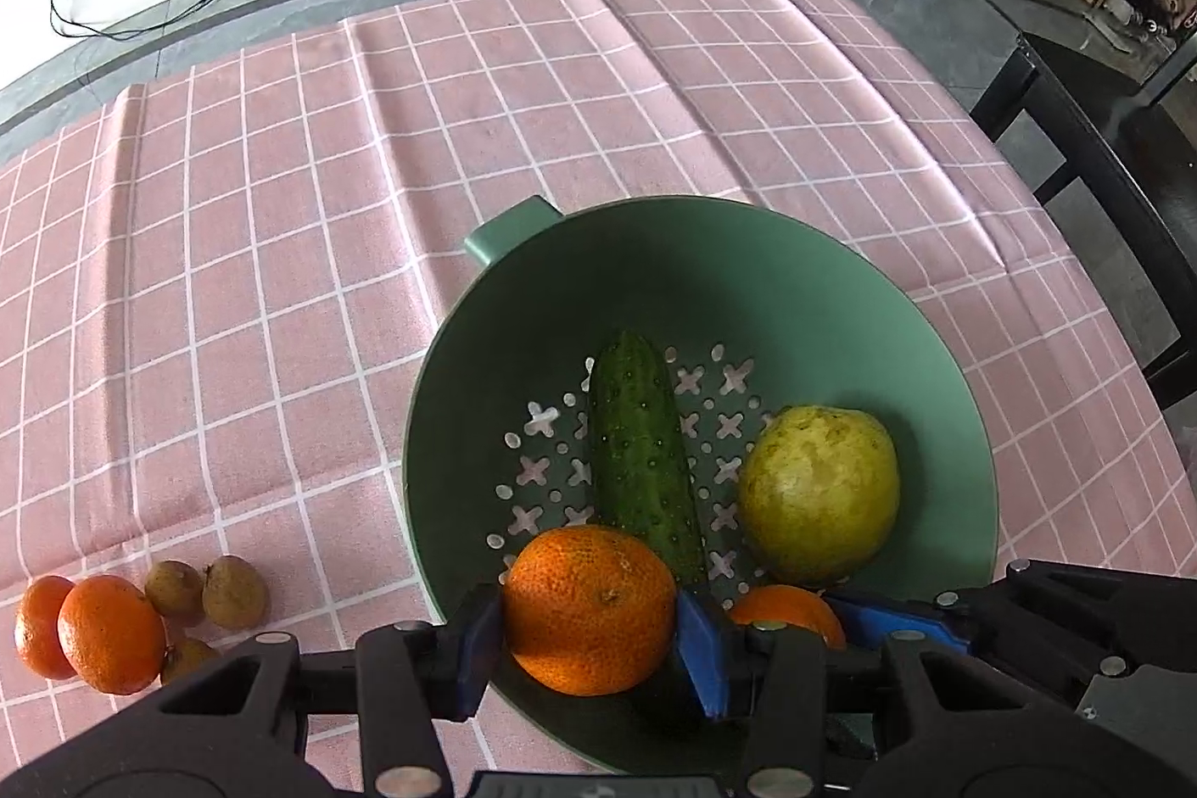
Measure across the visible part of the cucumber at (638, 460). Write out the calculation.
True span ≈ 3.4 cm
Edge pixels: (591, 469), (685, 452)
Apparent span = √((685 − 591)² + (469 − 452)²) = 96 px
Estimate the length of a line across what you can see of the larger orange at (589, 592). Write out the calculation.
True span ≈ 4.1 cm
Edge pixels: (589, 525), (589, 694)
Apparent span = 694 − 525 = 169 px
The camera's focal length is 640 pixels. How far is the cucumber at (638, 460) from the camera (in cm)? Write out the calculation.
Depth = focal length × true span ÷ apparent span = 640 × 3.4 ÷ 96 = 22.7 cm
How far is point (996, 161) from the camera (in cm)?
38.5
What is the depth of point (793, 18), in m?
0.409
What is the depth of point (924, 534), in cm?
21.7
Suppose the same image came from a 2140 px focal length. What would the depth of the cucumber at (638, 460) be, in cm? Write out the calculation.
Depth = focal length × true span ÷ apparent span = 2140 × 3.4 ÷ 96 = 75.8 cm
